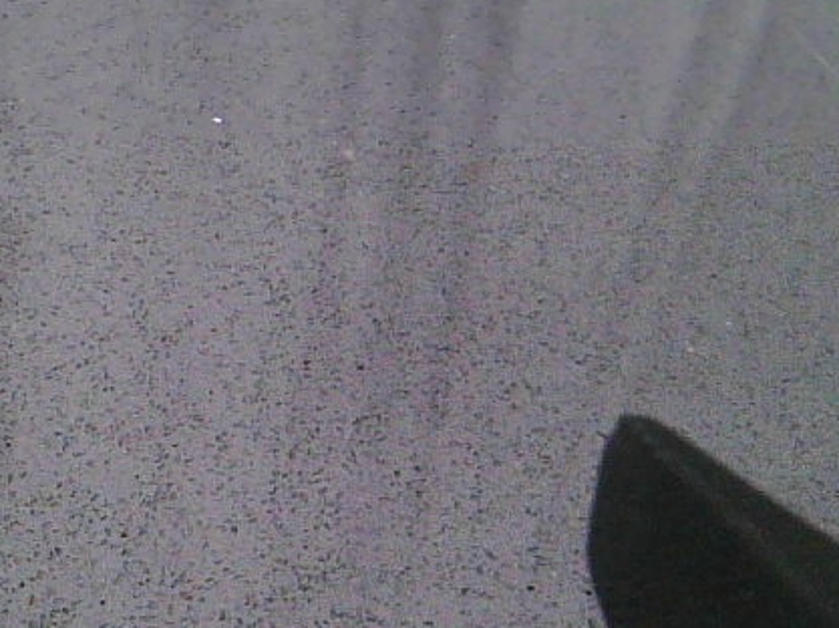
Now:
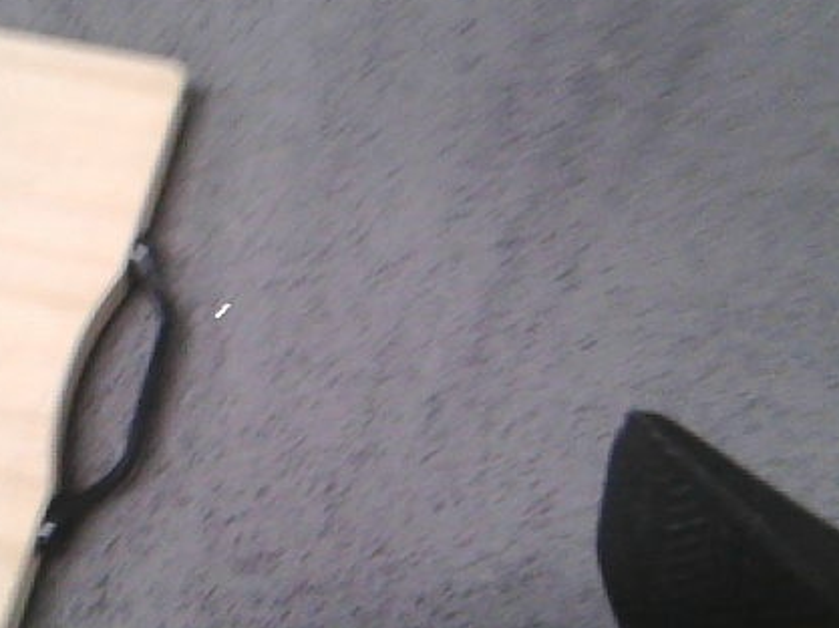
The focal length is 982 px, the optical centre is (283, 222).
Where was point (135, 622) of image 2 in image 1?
out of view
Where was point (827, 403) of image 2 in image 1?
[581, 380]
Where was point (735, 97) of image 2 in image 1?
[464, 162]
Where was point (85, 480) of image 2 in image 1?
out of view
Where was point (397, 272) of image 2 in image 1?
[178, 339]
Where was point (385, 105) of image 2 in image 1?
[157, 210]
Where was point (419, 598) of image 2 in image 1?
[222, 614]
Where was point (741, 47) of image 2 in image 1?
[464, 126]
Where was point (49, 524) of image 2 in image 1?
out of view
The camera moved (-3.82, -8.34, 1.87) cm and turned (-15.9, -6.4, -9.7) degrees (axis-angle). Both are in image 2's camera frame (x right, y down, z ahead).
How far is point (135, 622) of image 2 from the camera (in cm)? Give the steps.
In image 1: out of view, so can't triangulate
Estimated depth ~ 29.2 cm
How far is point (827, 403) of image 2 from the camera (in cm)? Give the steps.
In image 1: (581, 380)
Lens distortion: small
With the camera's turn undone = (581, 380) rotated by (15.9, 6.4, 9.7) degrees = (692, 166)
Parallax in y = 166 - 403 = -237 px
Pixels from centre = 166 - 222 = -56 px
Depth = (focal length * move down - pixels from centre * move ahead) / parallax = (982 * (-8.34) - (-56) * 1.87) / (-237) = (-8189.88 - (-104.72)) / (-237) = -8085.16 / (-237) = 34.1 cm
